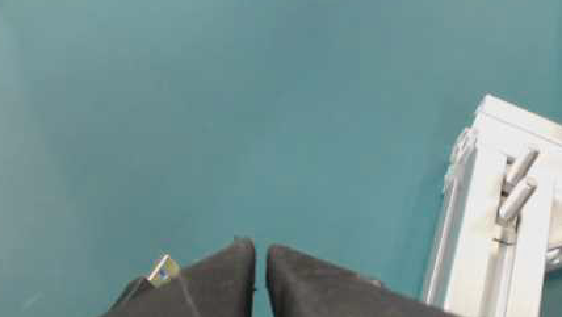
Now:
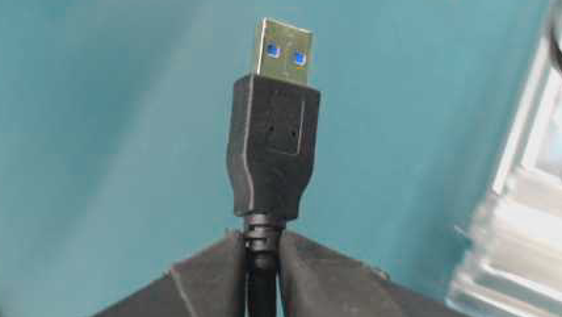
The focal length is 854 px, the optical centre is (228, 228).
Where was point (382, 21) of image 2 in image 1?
out of view
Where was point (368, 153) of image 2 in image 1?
out of view
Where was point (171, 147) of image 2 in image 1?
out of view
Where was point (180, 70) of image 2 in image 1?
out of view
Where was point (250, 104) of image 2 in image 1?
moved
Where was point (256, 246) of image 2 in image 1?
moved
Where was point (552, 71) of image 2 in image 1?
out of view
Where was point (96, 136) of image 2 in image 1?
out of view
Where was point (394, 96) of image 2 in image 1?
out of view
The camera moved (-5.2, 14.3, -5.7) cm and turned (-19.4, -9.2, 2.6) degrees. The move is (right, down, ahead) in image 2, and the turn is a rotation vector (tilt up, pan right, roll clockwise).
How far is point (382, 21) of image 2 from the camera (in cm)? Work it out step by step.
In image 1: out of view, so can't triangulate
Depth by eye ≈ 25.9 cm
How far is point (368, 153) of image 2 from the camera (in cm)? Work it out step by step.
In image 1: out of view, so can't triangulate
Depth by eye ≈ 24.4 cm
